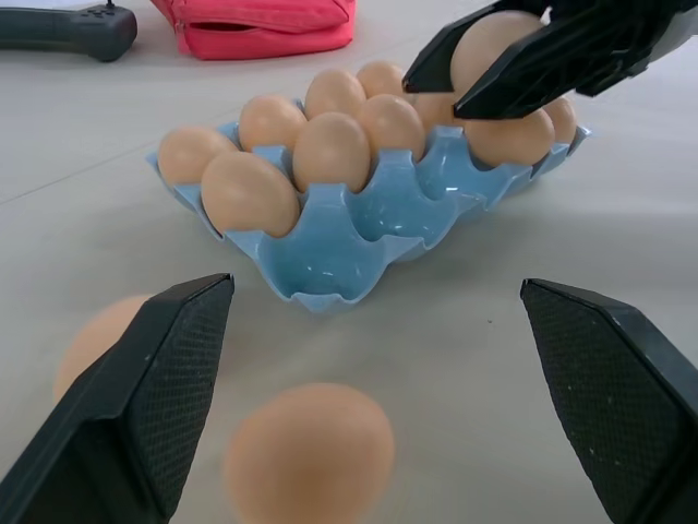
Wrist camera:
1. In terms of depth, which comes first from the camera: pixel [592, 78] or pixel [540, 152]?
pixel [592, 78]
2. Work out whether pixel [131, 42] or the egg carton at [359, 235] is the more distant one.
pixel [131, 42]
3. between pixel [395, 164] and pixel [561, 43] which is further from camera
pixel [395, 164]
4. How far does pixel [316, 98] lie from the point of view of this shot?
approximately 22.9 centimetres
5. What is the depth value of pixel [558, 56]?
approximately 15.3 centimetres
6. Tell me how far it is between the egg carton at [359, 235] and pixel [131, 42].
approximately 39.1 centimetres
